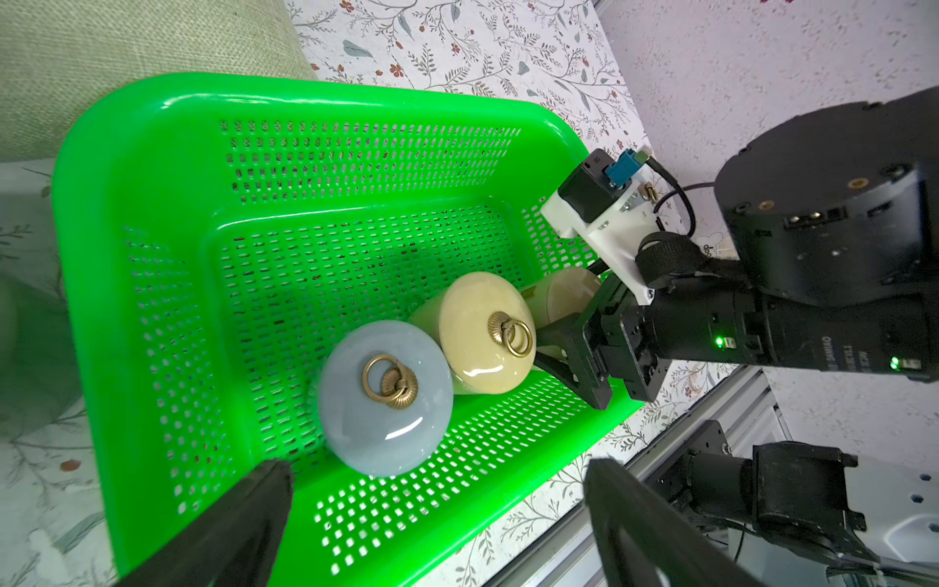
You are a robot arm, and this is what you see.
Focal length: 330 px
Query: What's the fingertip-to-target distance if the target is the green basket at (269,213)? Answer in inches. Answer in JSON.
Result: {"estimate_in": 9.4}
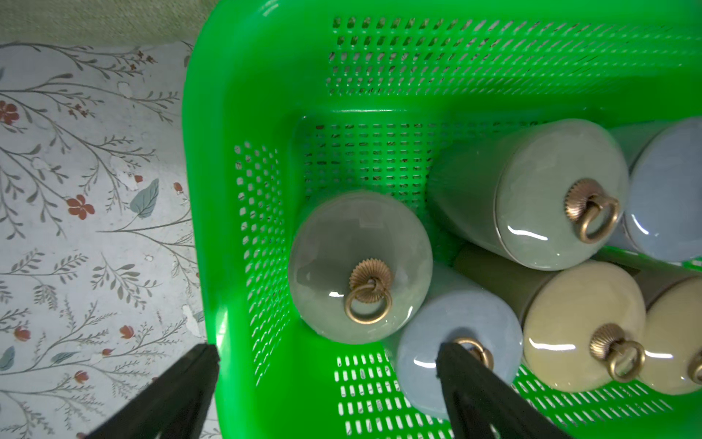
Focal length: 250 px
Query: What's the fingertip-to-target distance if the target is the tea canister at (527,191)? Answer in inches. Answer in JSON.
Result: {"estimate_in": 4.7}
